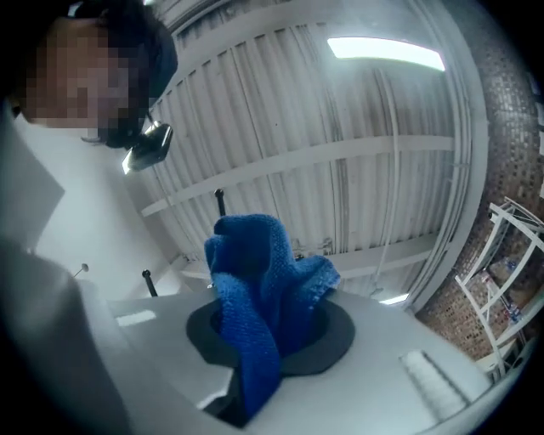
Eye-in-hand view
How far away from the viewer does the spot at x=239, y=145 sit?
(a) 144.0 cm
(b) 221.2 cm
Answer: a
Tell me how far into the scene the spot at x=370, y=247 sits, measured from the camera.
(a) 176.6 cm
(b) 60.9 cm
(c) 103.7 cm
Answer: a
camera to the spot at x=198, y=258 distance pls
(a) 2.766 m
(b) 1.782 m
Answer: a
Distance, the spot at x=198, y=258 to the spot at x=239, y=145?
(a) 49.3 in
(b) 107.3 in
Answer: b
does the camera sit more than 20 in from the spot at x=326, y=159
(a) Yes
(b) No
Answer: a
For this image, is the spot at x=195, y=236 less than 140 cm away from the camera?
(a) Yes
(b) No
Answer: b
